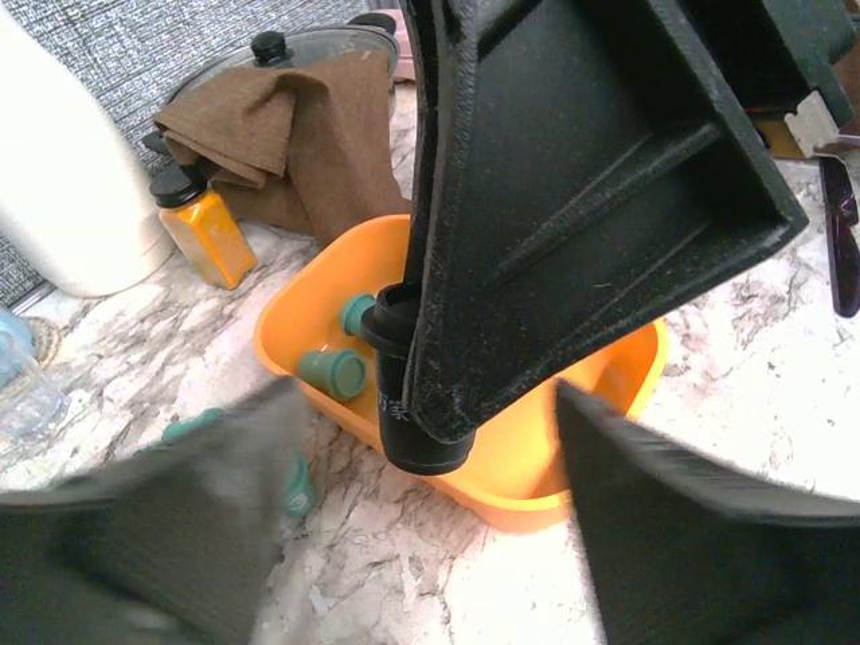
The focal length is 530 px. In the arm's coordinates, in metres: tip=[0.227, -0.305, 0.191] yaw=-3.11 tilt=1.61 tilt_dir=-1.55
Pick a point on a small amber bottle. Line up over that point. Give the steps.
Small amber bottle: pixel (198, 221)
Spot straight below the gripper: (407, 387)
Gap right in the image ≈ -0.202 m
Gap up in the image ≈ 0.263 m
Image right, in the arm's axes = (cos(yaw), sin(yaw)) = (cos(-3.11), sin(-3.11)) = (-1.000, -0.032)
Image up, in the arm's axes = (-sin(yaw), cos(yaw)) = (0.032, -1.000)
Move = gap right * image right + gap up * image up = -0.202 * (-1.000, -0.032) + 0.263 * (0.032, -1.000) = (0.210, -0.257) m
New position = tip + move = (0.227, -0.305) + (0.210, -0.257) = (0.437, -0.562) m
Distance to move = sqrt(0.210^2 + (-0.257)^2) = 0.332 m
Lined up before the move (within 0.02 m)? 0.332 >= 0.02, so no
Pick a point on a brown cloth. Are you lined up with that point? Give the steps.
Brown cloth: pixel (293, 140)
Spot straight below the gripper: (407, 387)
Gap right in the image ≈ -0.121 m
Gap up in the image ≈ 0.322 m
Image right, in the arm's axes = (cos(yaw), sin(yaw)) = (cos(-3.11), sin(-3.11)) = (-1.000, -0.032)
Image up, in the arm's axes = (-sin(yaw), cos(yaw)) = (0.032, -1.000)
Move = gap right * image right + gap up * image up = -0.121 * (-1.000, -0.032) + 0.322 * (0.032, -1.000) = (0.131, -0.318) m
New position = tip + move = (0.227, -0.305) + (0.131, -0.318) = (0.358, -0.623) m
Distance to move = sqrt(0.131^2 + (-0.318)^2) = 0.344 m
Lined up (within 0.02 m)? 0.344 >= 0.02, so no
